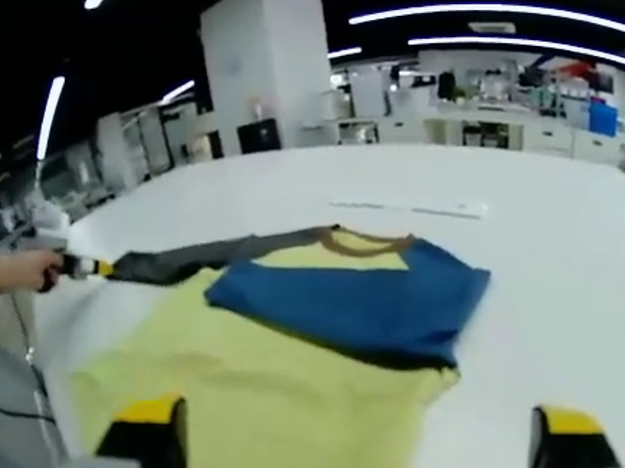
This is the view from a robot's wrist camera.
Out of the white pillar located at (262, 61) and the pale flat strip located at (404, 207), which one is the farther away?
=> the white pillar
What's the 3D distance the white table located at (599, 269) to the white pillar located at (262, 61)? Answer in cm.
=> 333.9 centimetres
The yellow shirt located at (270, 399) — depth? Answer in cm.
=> 20.3 centimetres
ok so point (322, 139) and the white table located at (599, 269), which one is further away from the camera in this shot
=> point (322, 139)
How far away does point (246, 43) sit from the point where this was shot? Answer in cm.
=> 286.2 centimetres
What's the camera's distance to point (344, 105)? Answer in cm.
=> 269.1 centimetres
